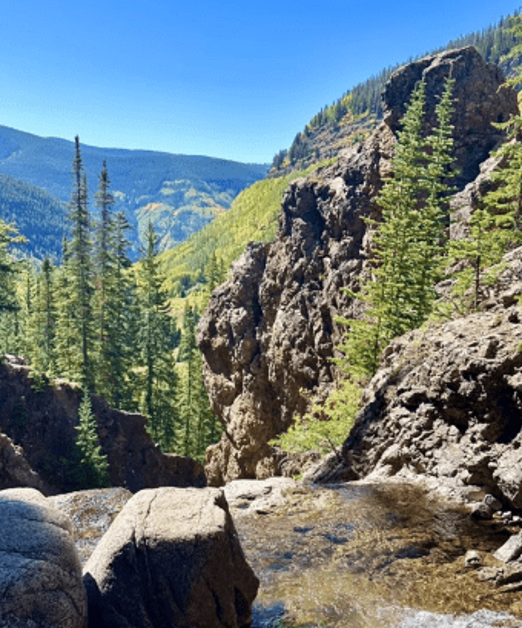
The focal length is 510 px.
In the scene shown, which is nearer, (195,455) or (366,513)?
(366,513)

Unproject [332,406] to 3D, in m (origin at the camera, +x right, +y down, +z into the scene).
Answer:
(5.17, 6.74, 36.93)

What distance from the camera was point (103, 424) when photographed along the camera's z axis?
4559cm

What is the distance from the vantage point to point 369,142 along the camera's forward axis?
158 feet

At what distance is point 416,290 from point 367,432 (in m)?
10.5

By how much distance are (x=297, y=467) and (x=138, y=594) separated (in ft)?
85.0

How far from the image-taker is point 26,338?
2557 inches

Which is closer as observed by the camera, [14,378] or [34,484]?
[34,484]

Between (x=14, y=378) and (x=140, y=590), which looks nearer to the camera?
(x=140, y=590)

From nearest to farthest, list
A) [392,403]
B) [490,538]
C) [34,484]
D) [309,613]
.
[309,613] < [490,538] < [392,403] < [34,484]

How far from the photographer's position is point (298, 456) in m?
34.4

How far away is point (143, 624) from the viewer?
28.2 ft

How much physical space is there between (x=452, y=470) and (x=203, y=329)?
41.7 m

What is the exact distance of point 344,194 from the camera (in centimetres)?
4625

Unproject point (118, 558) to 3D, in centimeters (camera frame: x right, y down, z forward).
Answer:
(-262, 450, 905)

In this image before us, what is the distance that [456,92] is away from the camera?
148 feet

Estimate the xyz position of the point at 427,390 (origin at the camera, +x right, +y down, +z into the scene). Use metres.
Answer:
(6.47, 3.02, 19.92)

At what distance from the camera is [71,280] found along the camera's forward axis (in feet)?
173

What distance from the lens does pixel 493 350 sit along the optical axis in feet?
58.5

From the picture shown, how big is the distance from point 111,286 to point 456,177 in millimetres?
35280

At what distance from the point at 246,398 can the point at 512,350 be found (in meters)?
35.7

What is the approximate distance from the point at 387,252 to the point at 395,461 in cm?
1348

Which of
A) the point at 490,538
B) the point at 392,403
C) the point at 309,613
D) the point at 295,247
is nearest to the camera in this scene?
the point at 309,613
